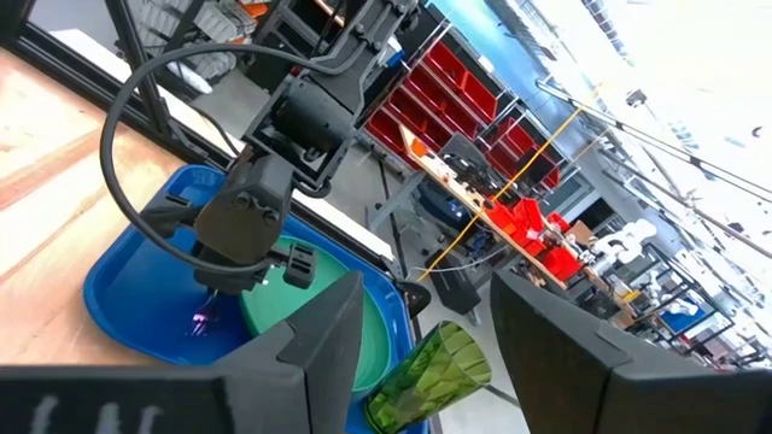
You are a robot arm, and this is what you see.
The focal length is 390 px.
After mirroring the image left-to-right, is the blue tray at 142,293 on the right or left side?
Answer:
right
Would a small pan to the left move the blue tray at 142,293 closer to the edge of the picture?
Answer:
no
